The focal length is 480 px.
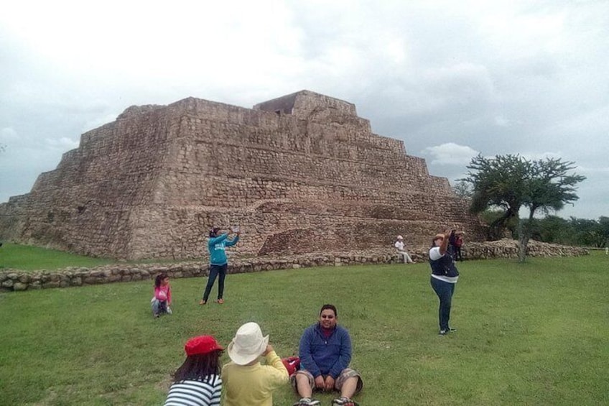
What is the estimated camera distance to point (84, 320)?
7.72m

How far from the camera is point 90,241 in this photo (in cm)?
1670

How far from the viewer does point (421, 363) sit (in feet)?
18.8

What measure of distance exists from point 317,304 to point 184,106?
465 inches

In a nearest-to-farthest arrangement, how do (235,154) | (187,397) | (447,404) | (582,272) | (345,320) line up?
1. (187,397)
2. (447,404)
3. (345,320)
4. (582,272)
5. (235,154)

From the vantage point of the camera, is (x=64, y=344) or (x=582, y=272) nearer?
(x=64, y=344)

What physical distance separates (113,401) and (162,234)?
10676mm

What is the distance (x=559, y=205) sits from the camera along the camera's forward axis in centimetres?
1884

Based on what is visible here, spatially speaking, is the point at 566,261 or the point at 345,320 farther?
the point at 566,261

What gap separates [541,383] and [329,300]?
4896 mm

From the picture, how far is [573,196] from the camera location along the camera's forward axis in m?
18.9

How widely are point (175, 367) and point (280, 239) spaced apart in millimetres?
11163

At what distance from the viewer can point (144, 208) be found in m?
15.2

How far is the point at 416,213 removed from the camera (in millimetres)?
23953

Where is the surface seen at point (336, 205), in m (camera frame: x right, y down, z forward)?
(1.41, 0.13, 20.95)

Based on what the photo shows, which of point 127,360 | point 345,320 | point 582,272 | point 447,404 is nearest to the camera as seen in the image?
point 447,404

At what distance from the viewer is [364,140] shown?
25.3 meters

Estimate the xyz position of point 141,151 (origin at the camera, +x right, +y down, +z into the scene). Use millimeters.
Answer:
(-6378, -2018, 18562)

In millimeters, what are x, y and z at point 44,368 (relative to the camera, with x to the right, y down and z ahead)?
(-3071, 1954, 5625)

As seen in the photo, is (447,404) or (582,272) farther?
(582,272)

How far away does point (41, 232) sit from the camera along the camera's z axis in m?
20.1

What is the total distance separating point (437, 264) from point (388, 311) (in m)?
1.93

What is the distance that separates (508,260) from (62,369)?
17230 mm
